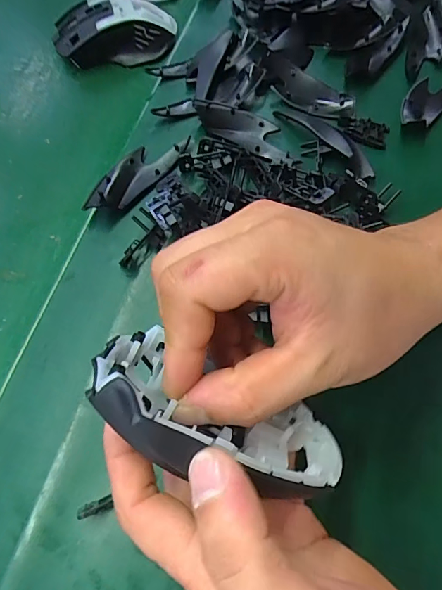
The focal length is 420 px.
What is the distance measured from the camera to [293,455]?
8.36 inches

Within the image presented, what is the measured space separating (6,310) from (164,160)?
164 mm

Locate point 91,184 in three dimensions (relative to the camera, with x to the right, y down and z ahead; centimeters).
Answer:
(-10.6, -9.0, 34.5)

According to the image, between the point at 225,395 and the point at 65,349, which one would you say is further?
the point at 65,349

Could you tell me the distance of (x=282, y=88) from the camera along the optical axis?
14.64 inches

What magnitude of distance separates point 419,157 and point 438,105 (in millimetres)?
61

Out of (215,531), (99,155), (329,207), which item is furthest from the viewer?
(99,155)

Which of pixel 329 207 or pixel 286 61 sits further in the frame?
pixel 286 61

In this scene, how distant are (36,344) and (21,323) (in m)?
0.024

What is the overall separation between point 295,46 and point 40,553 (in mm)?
435

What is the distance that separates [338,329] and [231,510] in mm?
78

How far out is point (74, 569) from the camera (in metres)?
0.235

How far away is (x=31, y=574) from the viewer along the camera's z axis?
232mm

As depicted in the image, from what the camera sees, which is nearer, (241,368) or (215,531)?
(215,531)

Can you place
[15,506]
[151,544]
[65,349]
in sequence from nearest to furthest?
[151,544] → [15,506] → [65,349]

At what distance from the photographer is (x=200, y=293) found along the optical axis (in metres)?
0.154

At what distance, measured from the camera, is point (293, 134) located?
1.157ft

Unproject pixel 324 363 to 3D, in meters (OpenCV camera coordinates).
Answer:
(0.042, 0.028, 0.172)

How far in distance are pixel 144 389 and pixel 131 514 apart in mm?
54

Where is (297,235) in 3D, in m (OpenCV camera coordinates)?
(0.029, -0.023, 0.161)

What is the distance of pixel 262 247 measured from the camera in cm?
15.7

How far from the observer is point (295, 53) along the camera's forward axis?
0.382m

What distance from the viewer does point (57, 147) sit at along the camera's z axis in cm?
35.7
